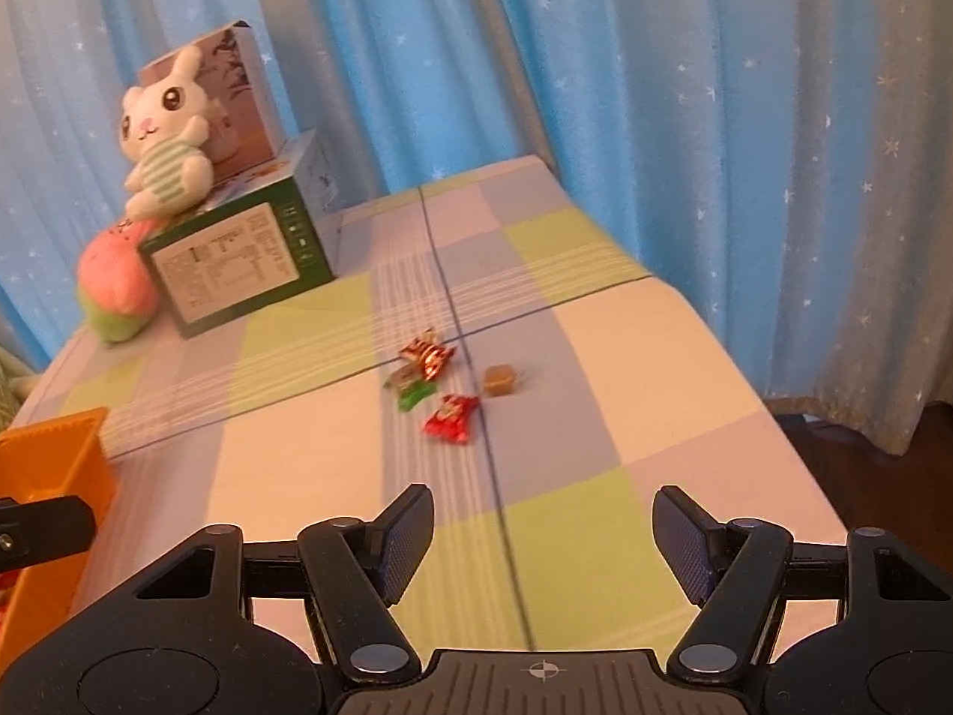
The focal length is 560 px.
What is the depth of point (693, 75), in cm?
69.7
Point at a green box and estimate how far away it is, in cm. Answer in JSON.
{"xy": [263, 241], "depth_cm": 52.5}
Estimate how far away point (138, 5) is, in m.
0.614
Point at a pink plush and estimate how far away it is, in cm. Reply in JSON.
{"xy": [113, 274], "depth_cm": 53.2}
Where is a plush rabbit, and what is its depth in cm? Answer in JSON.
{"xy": [163, 129], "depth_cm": 46.1}
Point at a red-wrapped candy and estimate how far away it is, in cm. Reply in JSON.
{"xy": [451, 424], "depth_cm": 36.0}
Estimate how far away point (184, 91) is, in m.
0.465
